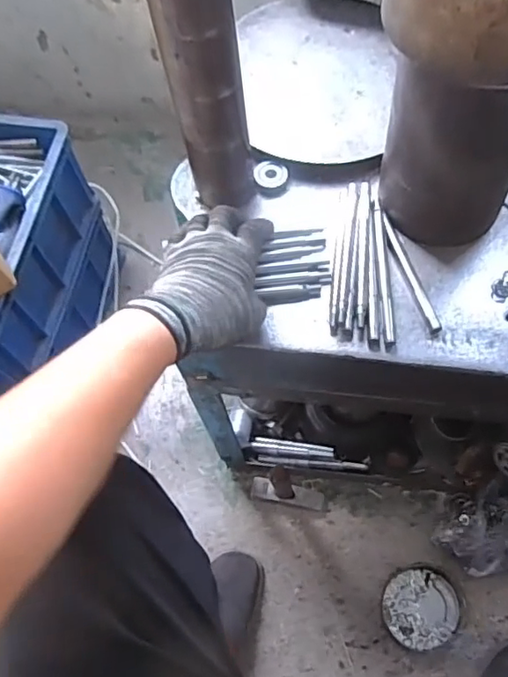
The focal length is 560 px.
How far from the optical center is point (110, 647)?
420 millimetres

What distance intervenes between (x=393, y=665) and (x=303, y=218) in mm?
651

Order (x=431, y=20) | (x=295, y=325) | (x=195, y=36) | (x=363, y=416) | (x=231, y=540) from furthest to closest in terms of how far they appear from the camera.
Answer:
1. (x=231, y=540)
2. (x=363, y=416)
3. (x=295, y=325)
4. (x=195, y=36)
5. (x=431, y=20)

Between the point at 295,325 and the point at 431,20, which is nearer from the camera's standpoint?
the point at 431,20

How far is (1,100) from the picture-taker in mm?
1356

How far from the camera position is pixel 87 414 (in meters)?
0.399

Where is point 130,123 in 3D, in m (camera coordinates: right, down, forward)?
(-0.254, -0.449, 1.331)

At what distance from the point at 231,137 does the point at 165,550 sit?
0.379 meters

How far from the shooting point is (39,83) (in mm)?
1318

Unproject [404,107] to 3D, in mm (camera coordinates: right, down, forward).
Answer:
(131, -191, 497)

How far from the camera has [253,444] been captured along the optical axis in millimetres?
901

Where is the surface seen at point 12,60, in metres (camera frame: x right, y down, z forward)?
(-0.471, -0.542, 1.285)

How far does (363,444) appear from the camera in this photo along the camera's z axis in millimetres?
850

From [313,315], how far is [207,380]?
15.0 cm

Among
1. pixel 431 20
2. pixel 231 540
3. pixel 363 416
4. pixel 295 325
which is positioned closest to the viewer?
pixel 431 20

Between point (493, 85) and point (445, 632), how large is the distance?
2.381 ft

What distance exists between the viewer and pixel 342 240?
58.9 centimetres

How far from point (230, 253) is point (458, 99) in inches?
8.69

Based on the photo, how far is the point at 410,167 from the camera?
53.2 cm

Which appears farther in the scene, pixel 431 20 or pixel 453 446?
pixel 453 446

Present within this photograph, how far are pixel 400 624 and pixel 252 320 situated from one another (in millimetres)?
576

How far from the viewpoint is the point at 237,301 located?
1.619 ft

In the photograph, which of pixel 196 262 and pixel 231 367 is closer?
pixel 196 262
